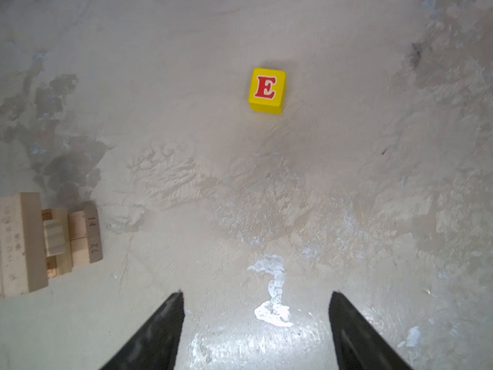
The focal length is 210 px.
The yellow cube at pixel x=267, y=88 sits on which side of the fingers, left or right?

right

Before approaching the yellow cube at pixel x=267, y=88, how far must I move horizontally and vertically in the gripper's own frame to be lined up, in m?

0.012 meters to the right, 0.075 meters up

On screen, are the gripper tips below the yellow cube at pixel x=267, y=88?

yes

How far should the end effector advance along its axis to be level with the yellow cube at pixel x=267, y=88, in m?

~0.134 meters

